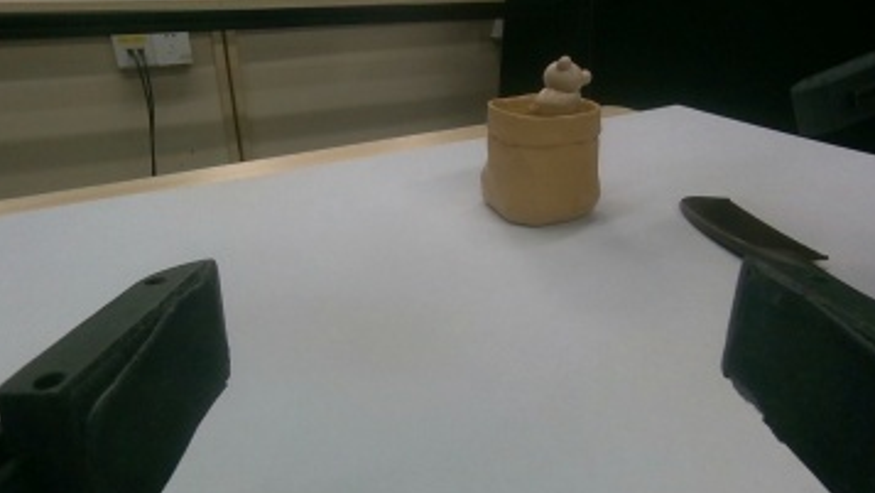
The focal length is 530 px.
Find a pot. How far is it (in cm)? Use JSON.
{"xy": [540, 165], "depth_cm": 35.0}
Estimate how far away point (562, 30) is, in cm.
130.6
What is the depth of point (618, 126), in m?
0.59
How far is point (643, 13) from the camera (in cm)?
108.4
